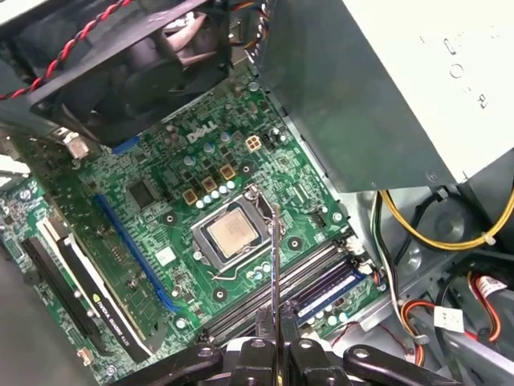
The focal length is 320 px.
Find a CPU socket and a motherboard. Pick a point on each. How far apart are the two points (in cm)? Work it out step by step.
CPU socket: pixel (233, 235), depth ≈ 26.0 cm
Motherboard: pixel (140, 240), depth ≈ 26.0 cm
Difference across the image ≈ 7.6 cm
Depth difference = 26.0 - 26.0 = 0.0 cm
Distance = √(difference across the image² + depth difference²) = √(7.6² + 0.0²) = 7.6 cm
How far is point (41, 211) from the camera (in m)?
0.253
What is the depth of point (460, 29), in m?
0.135
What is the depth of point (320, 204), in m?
0.273
